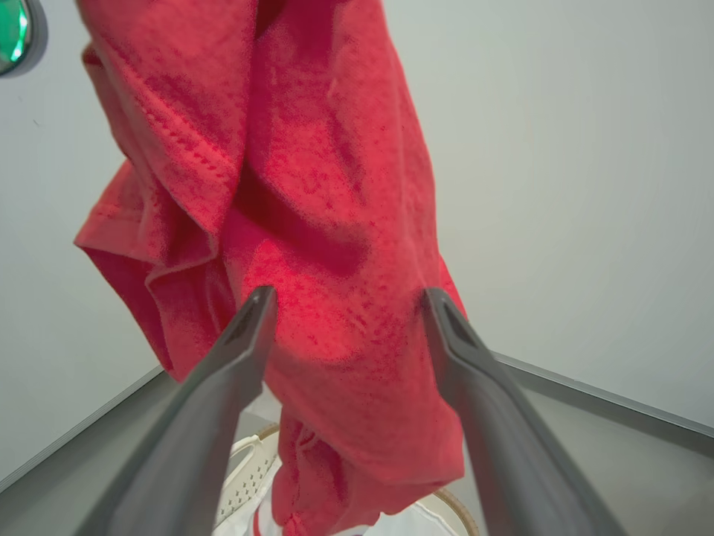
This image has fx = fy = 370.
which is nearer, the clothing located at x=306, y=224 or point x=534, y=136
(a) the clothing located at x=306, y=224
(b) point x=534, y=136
(a)
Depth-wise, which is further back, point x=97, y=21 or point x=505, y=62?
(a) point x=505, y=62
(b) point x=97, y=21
(a)
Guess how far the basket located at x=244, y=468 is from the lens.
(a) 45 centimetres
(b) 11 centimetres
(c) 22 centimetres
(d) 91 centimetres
(a)
